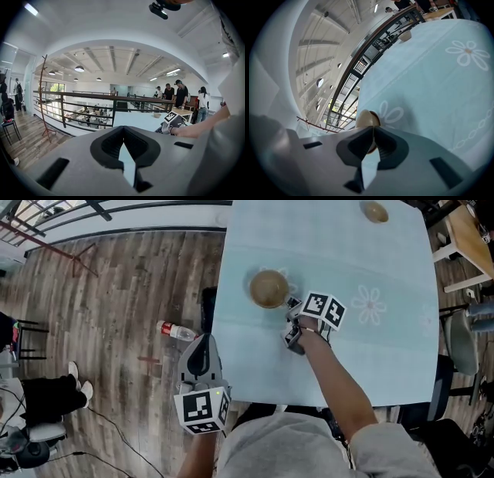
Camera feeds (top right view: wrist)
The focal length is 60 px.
Input: Depth to the surface at [351, 100], please. Report lengths in centimeters.
Output: 684.9
Input: Please give distance of the surface at [423, 76] from the surface at [351, 100]. Report lengths in centimeters.
Output: 729.1
Input: What's the depth of the surface at [403, 122] in this frame? Report lengths in centimeters.
Output: 12.3
Input: Tell me how far into the scene the surface at [380, 112] sits, measured from the camera. Report lengths in centimeters.
Output: 19.6
